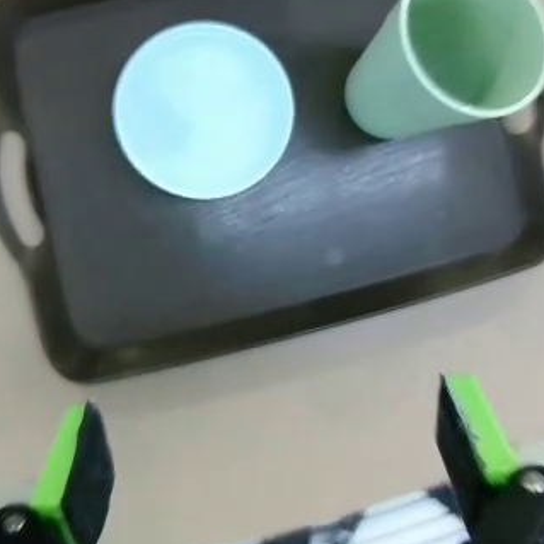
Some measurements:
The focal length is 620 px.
Determine the distance from the dark tray at column 147, row 280 to the pale blue bowl at column 205, row 98. (in inches) Round it.
Close to 5 inches.
Is the breadth of the pale blue bowl at column 205, row 98 smaller than 3 inches? Answer yes or no.
No
What's the range from the camera to the pale blue bowl at column 205, row 98 (inches)? Round it.
The depth is 16 inches.
How far is the dark tray at column 147, row 280 from where the picture was taken (inches)? Round it.
17 inches or so.
